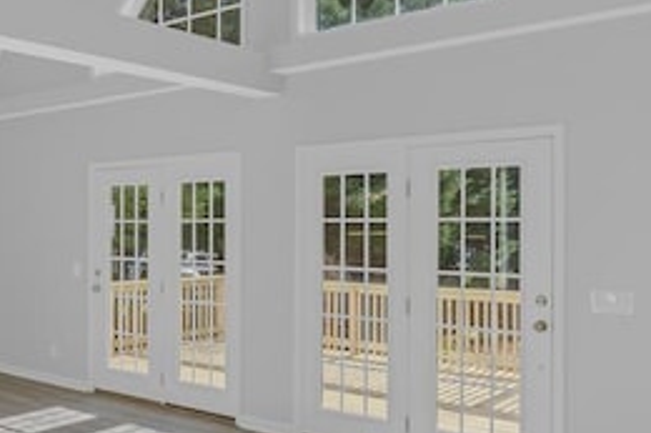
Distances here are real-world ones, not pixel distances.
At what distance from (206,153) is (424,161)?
6.22ft

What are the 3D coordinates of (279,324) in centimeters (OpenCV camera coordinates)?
(-33, 77, 540)

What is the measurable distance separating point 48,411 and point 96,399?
1.66 feet

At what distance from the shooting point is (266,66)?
209 inches

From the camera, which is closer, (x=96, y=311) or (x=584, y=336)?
(x=584, y=336)

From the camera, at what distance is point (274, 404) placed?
5.42 m

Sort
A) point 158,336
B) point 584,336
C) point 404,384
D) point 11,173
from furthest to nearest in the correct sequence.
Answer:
point 11,173
point 158,336
point 404,384
point 584,336

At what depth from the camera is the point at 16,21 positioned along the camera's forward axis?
377 cm

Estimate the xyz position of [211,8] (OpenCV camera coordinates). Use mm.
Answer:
(-919, -1662, 6205)

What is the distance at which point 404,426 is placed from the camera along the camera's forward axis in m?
4.80

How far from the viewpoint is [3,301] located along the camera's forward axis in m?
7.62

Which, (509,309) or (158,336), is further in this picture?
(158,336)

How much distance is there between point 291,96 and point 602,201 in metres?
2.29

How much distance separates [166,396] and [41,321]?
182cm

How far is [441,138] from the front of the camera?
4606 mm

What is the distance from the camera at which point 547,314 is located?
4194 millimetres

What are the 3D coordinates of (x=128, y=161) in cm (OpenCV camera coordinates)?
(-165, -45, 641)

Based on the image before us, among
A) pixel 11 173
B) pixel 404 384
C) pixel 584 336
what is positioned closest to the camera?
pixel 584 336

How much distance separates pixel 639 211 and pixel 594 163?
34cm

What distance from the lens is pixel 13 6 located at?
12.4 feet

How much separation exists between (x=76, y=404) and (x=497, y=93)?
4198 millimetres

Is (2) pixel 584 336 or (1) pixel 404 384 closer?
(2) pixel 584 336

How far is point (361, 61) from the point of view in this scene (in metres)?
4.96
